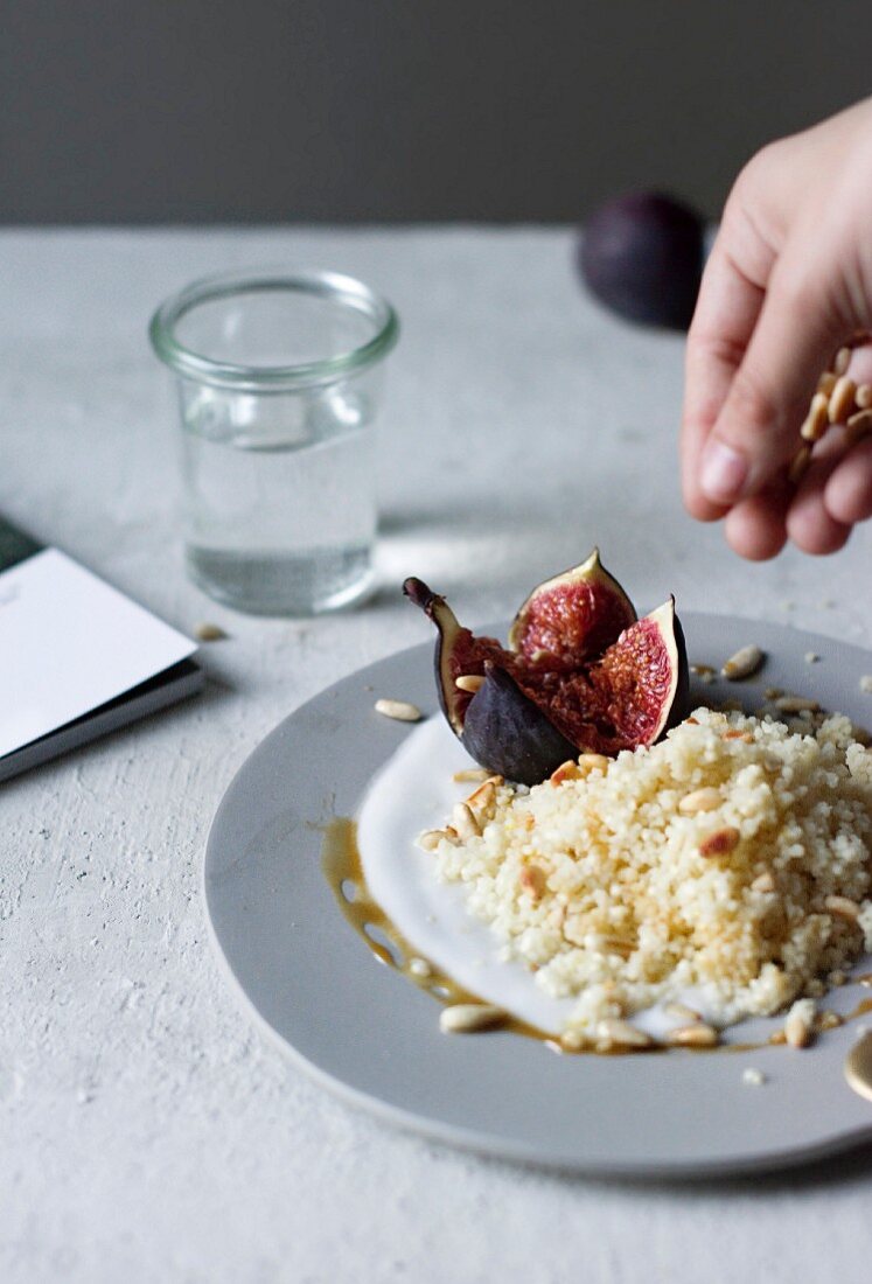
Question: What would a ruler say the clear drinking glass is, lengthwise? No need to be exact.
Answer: 94 millimeters

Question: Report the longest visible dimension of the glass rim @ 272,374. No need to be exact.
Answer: 69 millimeters

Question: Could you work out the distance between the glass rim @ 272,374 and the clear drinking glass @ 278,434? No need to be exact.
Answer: 29 millimeters

